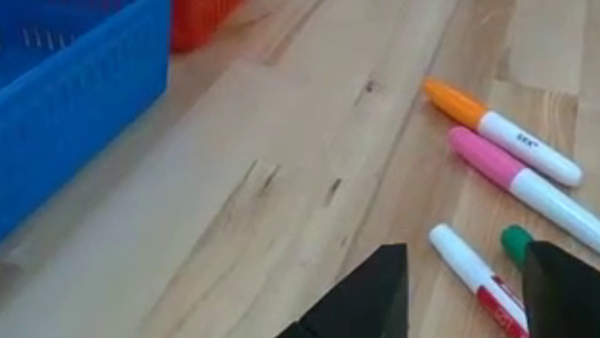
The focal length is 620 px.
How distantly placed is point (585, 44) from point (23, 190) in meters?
0.285

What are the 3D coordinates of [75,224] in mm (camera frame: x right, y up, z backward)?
(-81, -20, -246)

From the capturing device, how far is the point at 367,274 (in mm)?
90

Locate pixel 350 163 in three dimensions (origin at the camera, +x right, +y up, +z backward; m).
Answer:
(0.022, 0.002, -0.264)

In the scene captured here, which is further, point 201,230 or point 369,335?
point 201,230

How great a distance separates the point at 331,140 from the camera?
276 millimetres

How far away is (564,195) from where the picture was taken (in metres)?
0.227

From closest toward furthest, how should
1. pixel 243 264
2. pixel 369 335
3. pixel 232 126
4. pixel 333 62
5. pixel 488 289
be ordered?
pixel 369 335 → pixel 488 289 → pixel 243 264 → pixel 232 126 → pixel 333 62

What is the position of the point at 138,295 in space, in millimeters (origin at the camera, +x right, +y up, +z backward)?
(-52, -42, -219)

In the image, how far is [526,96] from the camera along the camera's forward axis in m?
0.296

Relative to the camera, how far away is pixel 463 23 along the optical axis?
354 mm

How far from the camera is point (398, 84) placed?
307mm

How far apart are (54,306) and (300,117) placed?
0.417 feet

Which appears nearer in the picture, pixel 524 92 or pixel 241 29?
pixel 524 92

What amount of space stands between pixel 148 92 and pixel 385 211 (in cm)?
12.2

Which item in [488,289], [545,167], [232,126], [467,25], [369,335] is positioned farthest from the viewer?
[467,25]

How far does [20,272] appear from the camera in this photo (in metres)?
0.230

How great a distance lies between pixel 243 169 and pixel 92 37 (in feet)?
0.243

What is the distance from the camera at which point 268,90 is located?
1.009ft

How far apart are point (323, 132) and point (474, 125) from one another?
68mm

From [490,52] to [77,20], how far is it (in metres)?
0.206

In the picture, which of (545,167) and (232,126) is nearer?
(545,167)

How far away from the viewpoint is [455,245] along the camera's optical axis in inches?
8.43
